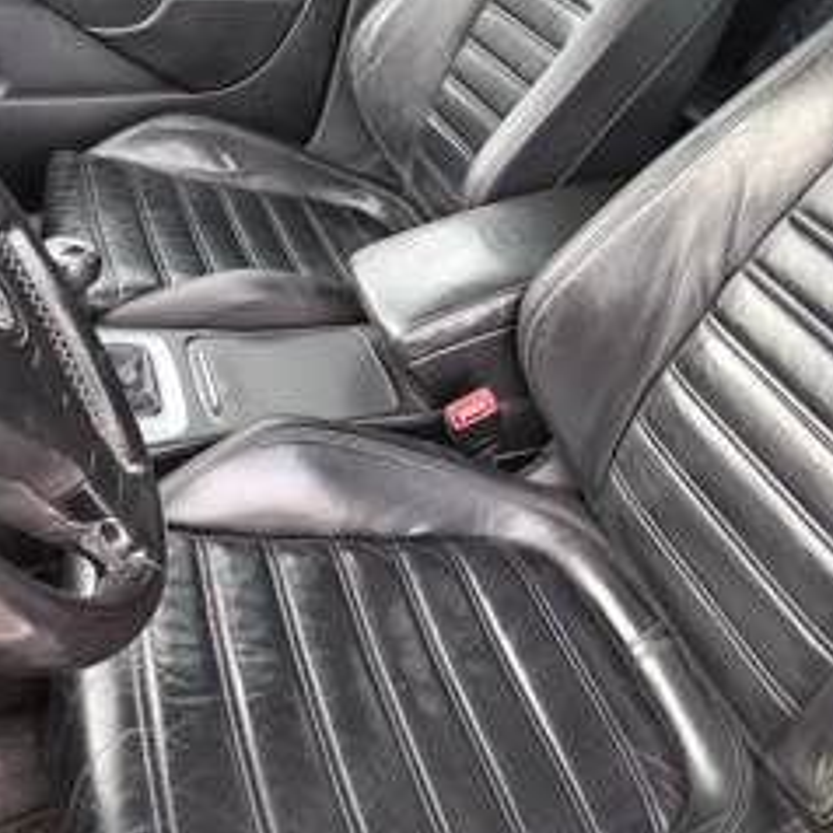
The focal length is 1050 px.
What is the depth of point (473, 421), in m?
1.087
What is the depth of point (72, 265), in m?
0.931
